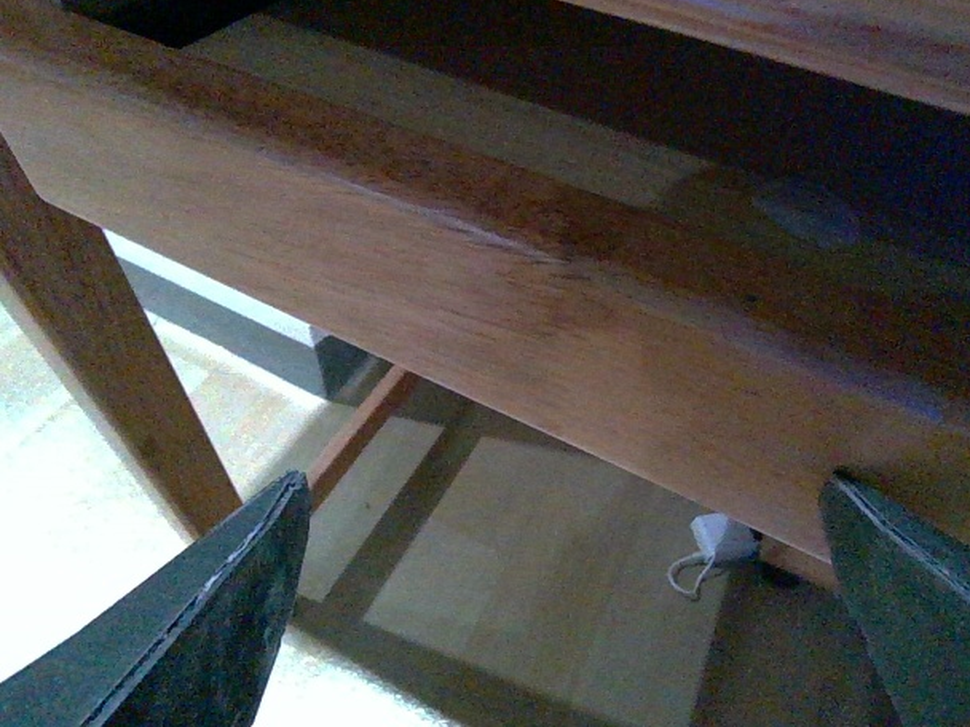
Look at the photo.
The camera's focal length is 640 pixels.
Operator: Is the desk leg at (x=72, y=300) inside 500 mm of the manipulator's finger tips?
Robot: yes
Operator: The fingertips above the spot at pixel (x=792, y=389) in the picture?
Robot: no
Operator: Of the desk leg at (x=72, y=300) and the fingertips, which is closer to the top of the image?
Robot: the desk leg at (x=72, y=300)
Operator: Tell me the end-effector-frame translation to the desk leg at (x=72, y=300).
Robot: left: 212 mm; down: 56 mm; forward: 189 mm
